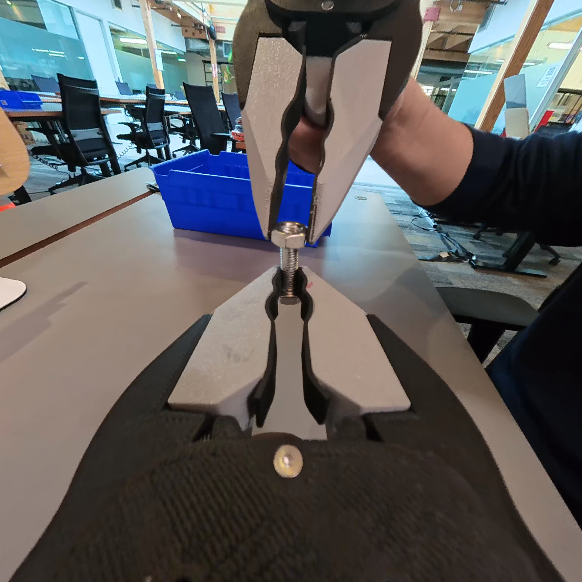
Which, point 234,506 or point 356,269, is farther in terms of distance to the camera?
point 356,269

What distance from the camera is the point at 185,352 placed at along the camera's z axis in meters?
0.079

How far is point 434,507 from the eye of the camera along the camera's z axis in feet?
0.143

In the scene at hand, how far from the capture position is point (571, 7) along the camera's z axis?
3.350 m

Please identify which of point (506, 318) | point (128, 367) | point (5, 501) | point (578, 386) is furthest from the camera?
point (506, 318)

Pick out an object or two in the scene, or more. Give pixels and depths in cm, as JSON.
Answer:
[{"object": "bench", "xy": [94, 299], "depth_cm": 28.1}, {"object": "bolt", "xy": [288, 273], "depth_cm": 13.1}, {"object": "nut", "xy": [288, 236], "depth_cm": 11.5}]

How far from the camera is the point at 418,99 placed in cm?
21.5

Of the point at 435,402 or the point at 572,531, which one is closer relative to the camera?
the point at 435,402

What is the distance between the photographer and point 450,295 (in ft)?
1.496

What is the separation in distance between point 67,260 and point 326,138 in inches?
15.71

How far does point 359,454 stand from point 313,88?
183mm

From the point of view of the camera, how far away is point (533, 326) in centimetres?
31.0

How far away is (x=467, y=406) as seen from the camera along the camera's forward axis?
21.3 centimetres

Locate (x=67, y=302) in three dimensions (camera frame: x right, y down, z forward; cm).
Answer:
(-25.2, 1.3, 27.5)

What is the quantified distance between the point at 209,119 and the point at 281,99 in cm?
246.2

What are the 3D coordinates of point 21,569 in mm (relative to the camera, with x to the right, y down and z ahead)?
(-45, 46, 41)

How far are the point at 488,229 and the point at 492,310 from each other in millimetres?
2952

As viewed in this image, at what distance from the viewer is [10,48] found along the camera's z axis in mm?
3967
